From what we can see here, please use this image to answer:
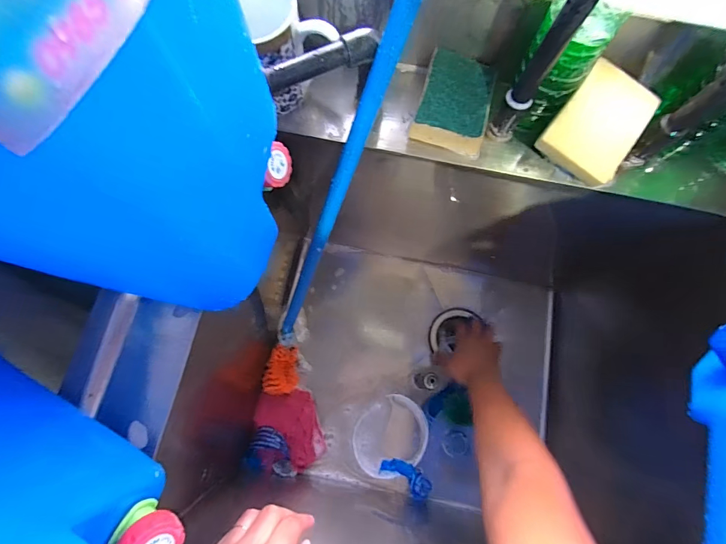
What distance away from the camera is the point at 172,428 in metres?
0.53

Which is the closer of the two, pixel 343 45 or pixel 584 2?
pixel 584 2

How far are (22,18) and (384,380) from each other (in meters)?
0.66

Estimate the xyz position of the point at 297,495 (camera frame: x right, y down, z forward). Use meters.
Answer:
(-0.112, 0.379, 0.611)

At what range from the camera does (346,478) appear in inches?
24.72

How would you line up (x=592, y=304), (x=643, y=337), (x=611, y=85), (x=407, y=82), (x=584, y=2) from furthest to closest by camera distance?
(x=592, y=304)
(x=643, y=337)
(x=407, y=82)
(x=611, y=85)
(x=584, y=2)

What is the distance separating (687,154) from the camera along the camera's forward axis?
402 millimetres

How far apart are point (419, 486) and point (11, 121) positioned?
685mm

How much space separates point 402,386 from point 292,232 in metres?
0.35

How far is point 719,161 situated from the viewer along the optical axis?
397mm

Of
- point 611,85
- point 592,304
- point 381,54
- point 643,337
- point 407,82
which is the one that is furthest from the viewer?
point 592,304

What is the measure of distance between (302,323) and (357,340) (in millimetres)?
110

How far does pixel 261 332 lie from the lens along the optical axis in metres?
0.64

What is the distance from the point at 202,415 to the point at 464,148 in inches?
21.37

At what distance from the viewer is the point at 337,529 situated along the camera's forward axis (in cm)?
60.6

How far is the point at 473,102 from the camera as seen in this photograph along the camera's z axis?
385mm

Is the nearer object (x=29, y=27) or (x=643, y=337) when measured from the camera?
(x=29, y=27)

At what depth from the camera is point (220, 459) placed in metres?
0.58

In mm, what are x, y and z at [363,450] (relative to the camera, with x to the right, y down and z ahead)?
(1, 317, 638)

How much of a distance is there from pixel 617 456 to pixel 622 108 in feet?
1.92

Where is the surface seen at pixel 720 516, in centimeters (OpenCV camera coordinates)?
(22.3, 15.2, 22.4)

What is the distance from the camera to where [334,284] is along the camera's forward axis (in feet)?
2.36

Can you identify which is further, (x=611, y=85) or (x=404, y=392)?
(x=404, y=392)
